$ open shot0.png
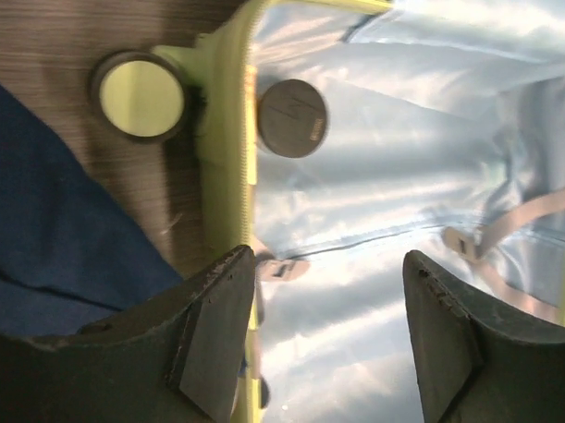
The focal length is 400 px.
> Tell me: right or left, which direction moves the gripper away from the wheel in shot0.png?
right
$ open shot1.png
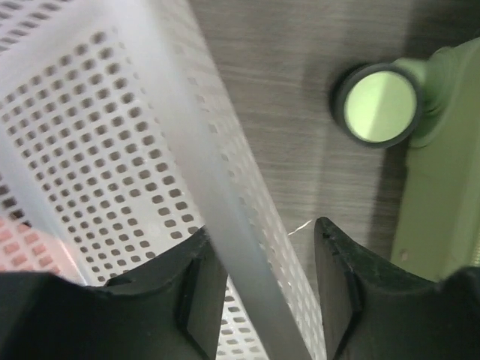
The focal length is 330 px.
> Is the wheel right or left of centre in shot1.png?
right
